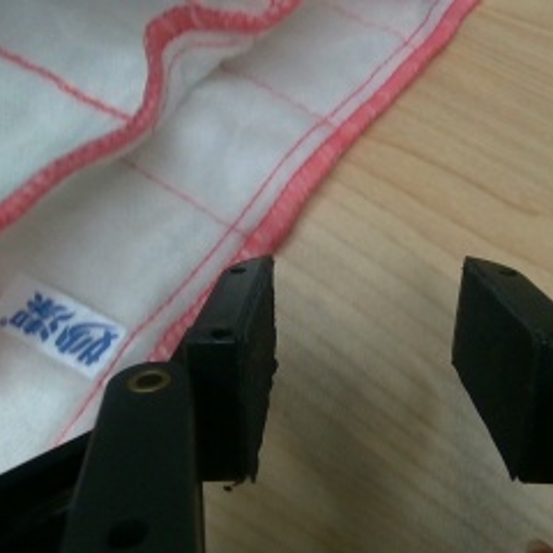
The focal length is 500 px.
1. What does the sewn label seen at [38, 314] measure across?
approx. 0.013 meters
